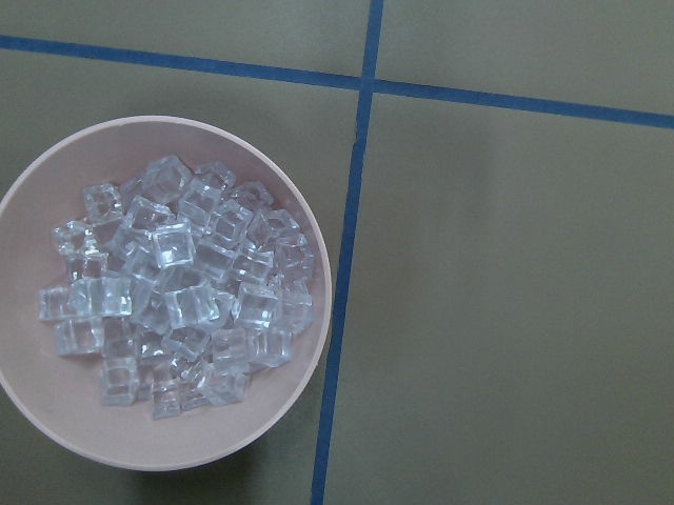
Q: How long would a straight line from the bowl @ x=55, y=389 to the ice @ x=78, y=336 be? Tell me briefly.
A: The real-world distance between the bowl @ x=55, y=389 and the ice @ x=78, y=336 is approximately 0.036 metres.
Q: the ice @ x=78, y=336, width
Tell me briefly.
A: Side to side, the width of the ice @ x=78, y=336 is about 0.030 metres.
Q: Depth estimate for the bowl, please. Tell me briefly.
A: From the lens, the bowl is about 0.302 metres away.
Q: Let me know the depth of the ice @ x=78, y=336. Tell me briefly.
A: The depth of the ice @ x=78, y=336 is 0.320 metres.
